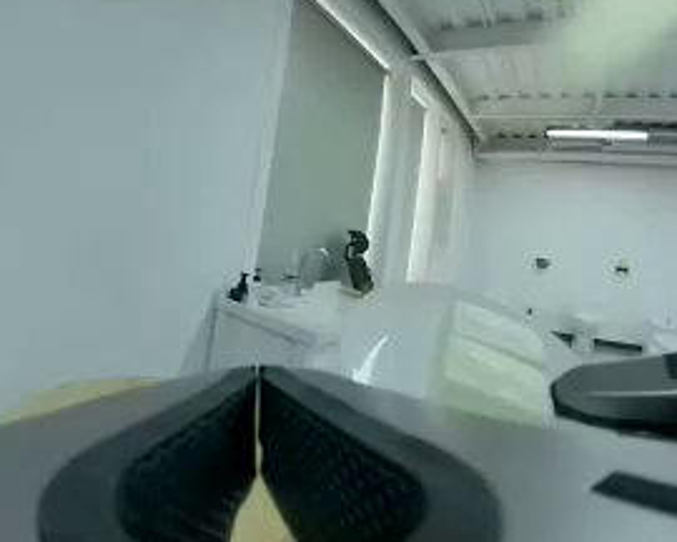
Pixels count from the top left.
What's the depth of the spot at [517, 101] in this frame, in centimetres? Somewhere near 425.9 cm.
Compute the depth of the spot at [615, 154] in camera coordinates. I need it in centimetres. I'd estimate 462.6 cm.
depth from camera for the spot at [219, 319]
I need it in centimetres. Maybe 155.6 cm.
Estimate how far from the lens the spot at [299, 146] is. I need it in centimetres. I'd estimate 208.6 cm.
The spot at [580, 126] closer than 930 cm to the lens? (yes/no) Yes
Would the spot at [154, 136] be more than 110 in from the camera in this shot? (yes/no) No
